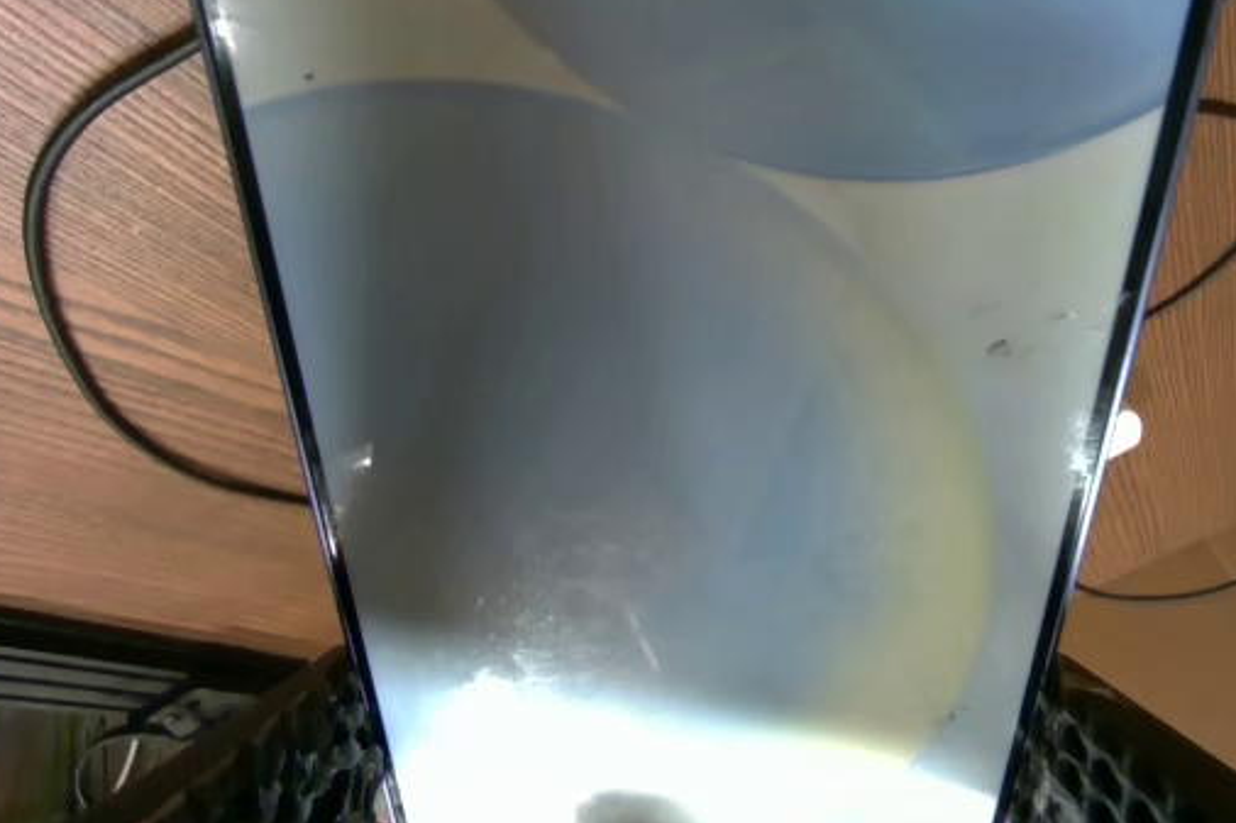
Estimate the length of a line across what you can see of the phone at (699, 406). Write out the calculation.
True size: about 7.7 cm
Edges: (291, 406), (1117, 406)
Apparent size = 1117 - 291 = 826 px
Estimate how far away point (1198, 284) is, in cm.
42.2
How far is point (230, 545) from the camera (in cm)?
37.8
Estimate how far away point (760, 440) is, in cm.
7.4
